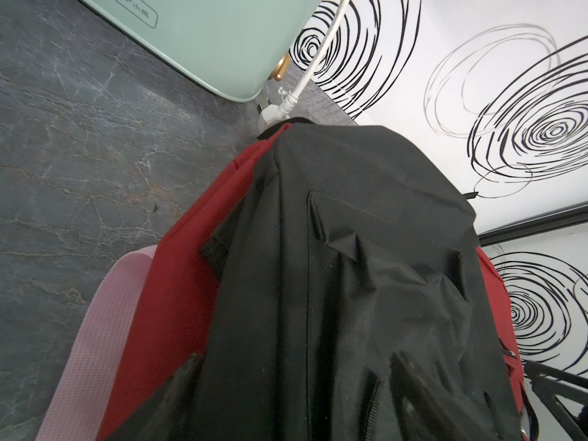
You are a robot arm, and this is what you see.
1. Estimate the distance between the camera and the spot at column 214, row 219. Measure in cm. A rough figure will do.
13
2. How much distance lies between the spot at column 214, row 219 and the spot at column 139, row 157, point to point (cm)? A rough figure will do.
11
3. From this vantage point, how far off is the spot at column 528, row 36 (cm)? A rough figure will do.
36
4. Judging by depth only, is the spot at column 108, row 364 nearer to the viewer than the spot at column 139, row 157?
Yes
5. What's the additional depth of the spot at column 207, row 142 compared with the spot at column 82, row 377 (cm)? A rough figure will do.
10
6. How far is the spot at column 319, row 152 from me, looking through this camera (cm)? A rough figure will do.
15
